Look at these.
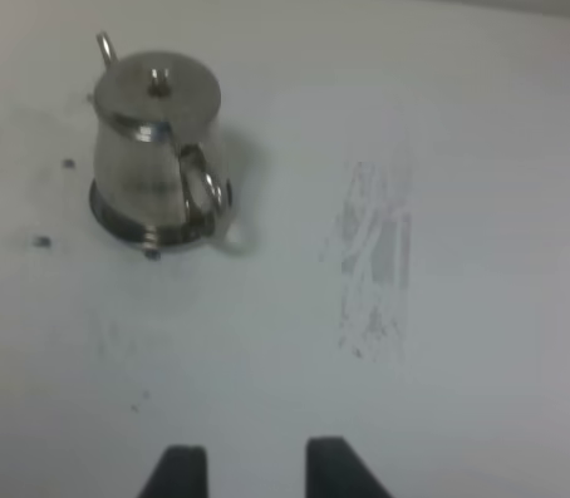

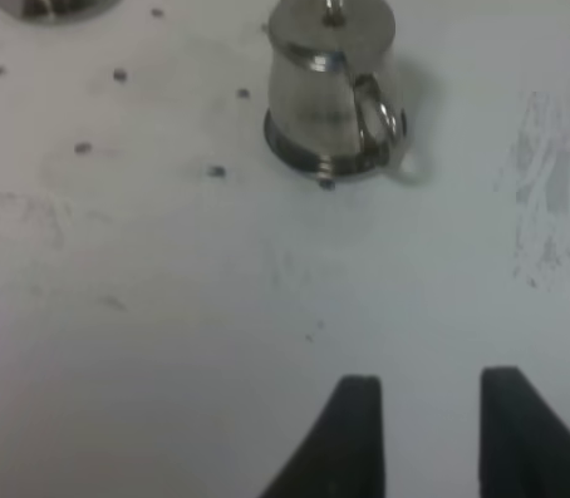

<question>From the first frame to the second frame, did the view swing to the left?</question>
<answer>Yes</answer>
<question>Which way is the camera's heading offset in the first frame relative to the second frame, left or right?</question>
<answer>Right</answer>
